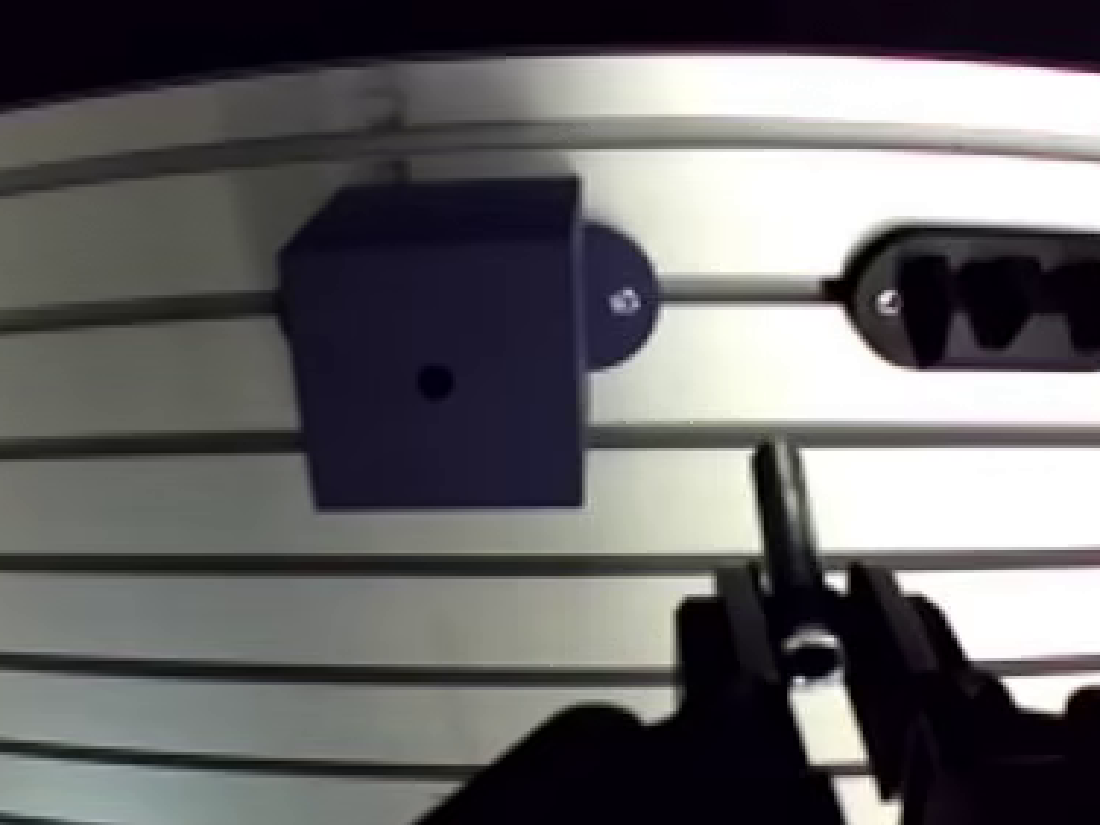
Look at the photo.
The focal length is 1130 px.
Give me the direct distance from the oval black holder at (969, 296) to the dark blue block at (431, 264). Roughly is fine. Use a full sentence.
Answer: The 3D distance between the oval black holder at (969, 296) and the dark blue block at (431, 264) comes to 152 mm.
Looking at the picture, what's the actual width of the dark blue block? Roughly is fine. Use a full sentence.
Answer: The dark blue block measures 75 mm across.
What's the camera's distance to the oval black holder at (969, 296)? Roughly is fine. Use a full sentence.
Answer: The oval black holder at (969, 296) lies at roughly 308 mm from the camera.
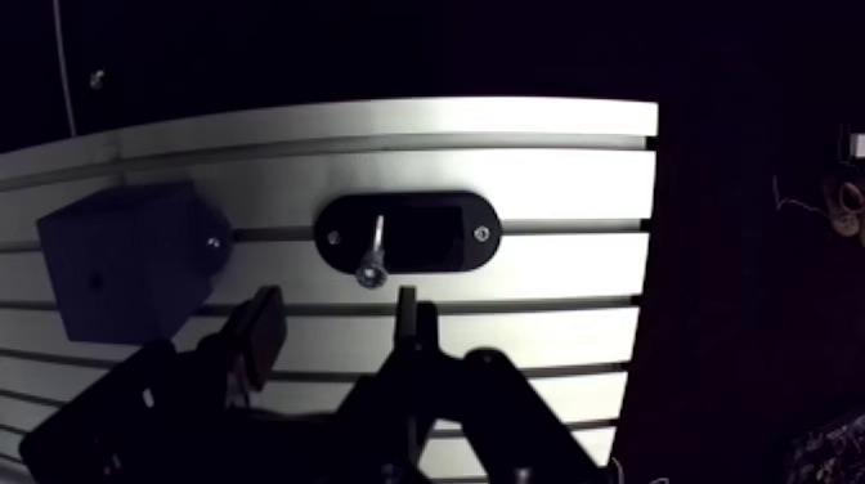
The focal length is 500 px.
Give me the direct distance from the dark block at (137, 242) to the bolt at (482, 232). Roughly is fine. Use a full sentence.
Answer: The 3D distance between the dark block at (137, 242) and the bolt at (482, 232) comes to 181 mm.
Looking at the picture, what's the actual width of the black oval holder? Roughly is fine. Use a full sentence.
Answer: The black oval holder measures 43 mm across.
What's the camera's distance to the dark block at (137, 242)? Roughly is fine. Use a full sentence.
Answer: The dark block at (137, 242) lies at roughly 212 mm from the camera.
